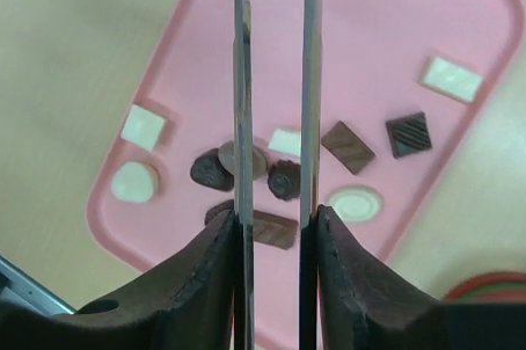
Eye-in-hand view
Prompt: To move the pink tray at pixel <406, 0> toward the middle of the image, do I slide it right or left?
Response: Left

Prompt: Would turning the camera right reduce the error in centring the pink tray at pixel <406, 0>?
Response: Yes

